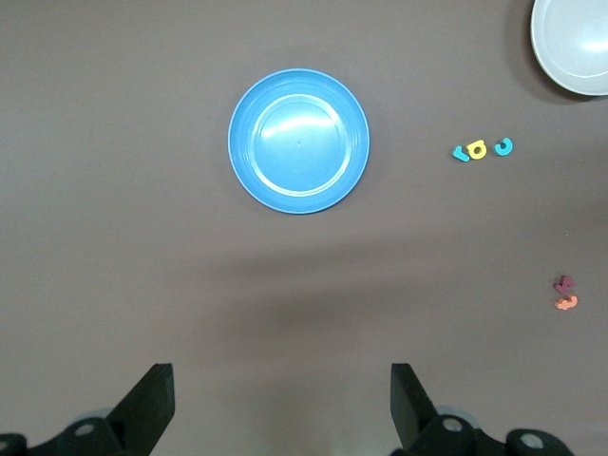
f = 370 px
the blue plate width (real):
198 mm
